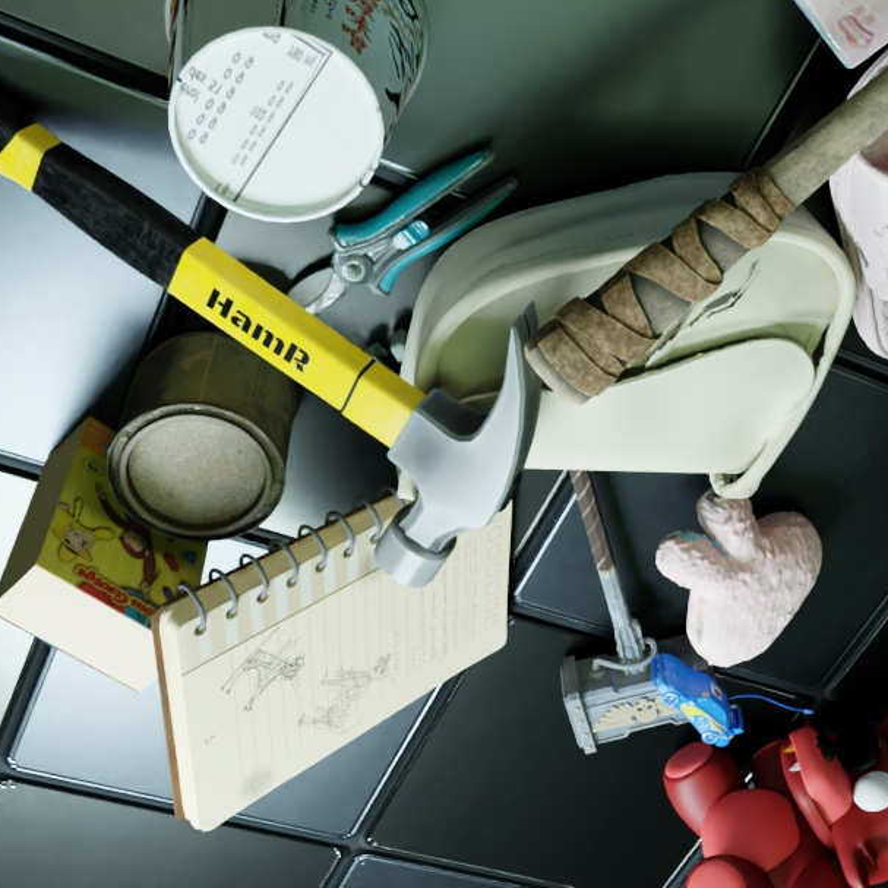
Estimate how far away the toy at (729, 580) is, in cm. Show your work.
Edge pixels: (805, 517), (692, 648)
True span ≈ 10.7 cm
Span in pixels = √((805 − 692)² + (648 − 517)²) = 173 px
Focal length ≈ 1340 px
Depth = focal length × true span / span in pixels = 1340 × 10.7 / 173 = 82.9 cm
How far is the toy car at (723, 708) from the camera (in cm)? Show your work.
Edge pixels: (655, 654), (809, 714)
True span ≈ 10.3 cm
Span in pixels = √((809 − 655)² + (714 − 654)²) = 165 px
Depth = focal length × true span / span in pixels = 1340 × 10.3 / 165 = 83.6 cm
